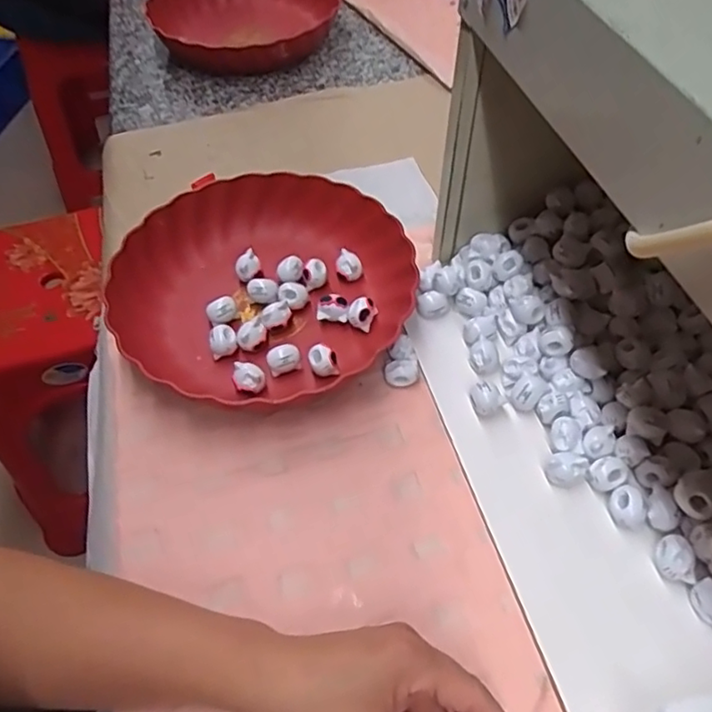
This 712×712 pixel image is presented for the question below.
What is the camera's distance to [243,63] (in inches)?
29.65

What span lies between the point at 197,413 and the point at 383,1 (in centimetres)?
75.1

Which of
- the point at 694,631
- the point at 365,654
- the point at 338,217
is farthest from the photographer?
the point at 338,217

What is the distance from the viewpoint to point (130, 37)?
849mm

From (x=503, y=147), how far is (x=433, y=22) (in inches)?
23.20

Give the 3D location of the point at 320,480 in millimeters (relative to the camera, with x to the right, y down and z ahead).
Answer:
(-25, 88, 430)

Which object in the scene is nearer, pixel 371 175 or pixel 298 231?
pixel 298 231

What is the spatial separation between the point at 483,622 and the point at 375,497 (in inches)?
4.13

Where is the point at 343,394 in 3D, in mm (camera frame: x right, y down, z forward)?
(-10, 30, 475)

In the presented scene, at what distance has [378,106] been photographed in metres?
0.739

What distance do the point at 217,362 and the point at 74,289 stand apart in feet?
1.678

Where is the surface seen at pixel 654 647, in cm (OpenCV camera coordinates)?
(17.3, 16.9, 35.3)

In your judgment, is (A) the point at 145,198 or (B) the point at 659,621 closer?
(B) the point at 659,621

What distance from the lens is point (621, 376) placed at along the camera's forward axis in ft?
1.463

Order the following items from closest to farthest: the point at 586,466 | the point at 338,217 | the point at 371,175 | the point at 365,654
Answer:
the point at 365,654 → the point at 586,466 → the point at 338,217 → the point at 371,175

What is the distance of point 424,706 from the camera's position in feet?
1.092

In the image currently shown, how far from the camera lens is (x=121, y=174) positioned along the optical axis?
663 mm

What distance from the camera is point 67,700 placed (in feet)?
1.076

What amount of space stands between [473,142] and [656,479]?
0.266 meters

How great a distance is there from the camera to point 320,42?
0.784 m

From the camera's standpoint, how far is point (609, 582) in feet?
1.254

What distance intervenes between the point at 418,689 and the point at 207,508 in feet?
0.621

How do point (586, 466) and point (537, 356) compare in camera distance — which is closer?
point (586, 466)
